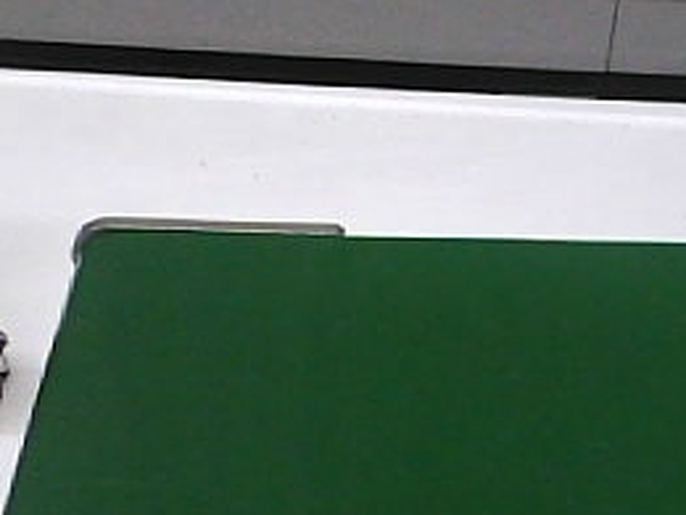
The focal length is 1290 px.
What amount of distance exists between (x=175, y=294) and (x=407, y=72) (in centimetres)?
23.6

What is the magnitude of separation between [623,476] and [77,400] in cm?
14.5

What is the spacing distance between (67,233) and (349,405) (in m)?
0.20

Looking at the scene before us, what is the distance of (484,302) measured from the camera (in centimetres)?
37.7

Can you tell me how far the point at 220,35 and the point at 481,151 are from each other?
127mm

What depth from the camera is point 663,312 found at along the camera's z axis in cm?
37.2

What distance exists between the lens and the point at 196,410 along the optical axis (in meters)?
0.35

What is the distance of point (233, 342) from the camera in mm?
367

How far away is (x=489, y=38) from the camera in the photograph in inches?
22.41

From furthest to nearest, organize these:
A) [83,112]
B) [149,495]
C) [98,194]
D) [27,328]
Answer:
[83,112], [98,194], [27,328], [149,495]

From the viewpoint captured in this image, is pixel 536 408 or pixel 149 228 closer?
pixel 536 408

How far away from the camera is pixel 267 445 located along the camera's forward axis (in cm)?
33.7

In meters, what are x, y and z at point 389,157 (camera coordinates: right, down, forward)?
(0.019, -0.042, 0.545)

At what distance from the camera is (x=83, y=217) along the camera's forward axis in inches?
20.30

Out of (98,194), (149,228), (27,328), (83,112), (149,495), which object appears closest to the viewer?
(149,495)

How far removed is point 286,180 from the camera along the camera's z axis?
0.53 m

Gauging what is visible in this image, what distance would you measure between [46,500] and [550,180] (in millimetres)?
277

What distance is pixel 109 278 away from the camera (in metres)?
0.39

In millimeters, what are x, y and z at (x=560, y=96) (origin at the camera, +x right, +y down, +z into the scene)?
(98, -73, 583)

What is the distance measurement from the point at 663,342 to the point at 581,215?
15.8 centimetres

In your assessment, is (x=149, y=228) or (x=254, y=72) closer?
(x=149, y=228)

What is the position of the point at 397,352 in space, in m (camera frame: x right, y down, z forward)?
(0.015, 0.027, 0.362)

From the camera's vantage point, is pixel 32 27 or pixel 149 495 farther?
pixel 32 27
